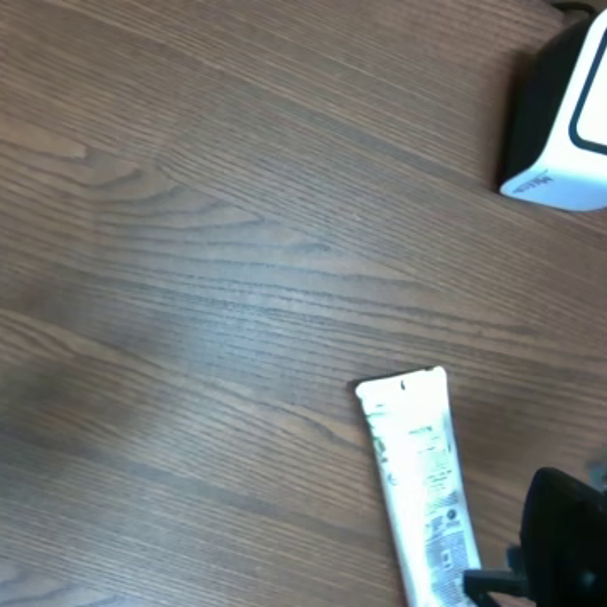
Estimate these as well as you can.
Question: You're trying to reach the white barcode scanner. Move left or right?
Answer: Right, no doubt.

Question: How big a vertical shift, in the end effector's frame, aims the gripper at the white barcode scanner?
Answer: Looks like 36 millimetres up.

